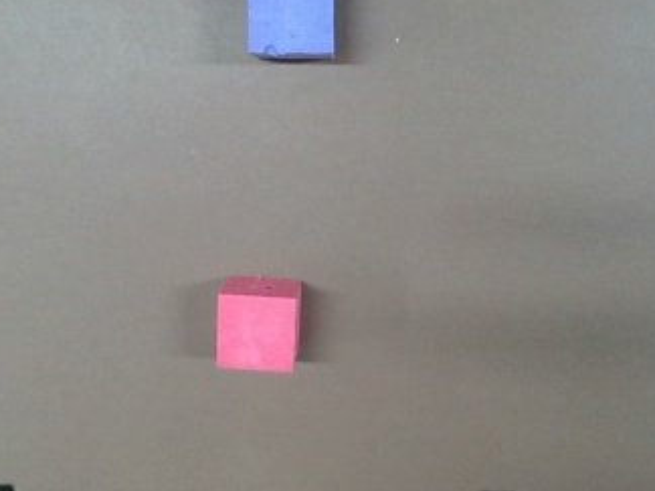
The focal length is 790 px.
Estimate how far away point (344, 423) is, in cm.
66.5
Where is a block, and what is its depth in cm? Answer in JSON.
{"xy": [288, 1], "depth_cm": 55.2}
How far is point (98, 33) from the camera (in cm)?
62.1
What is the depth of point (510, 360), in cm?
64.8
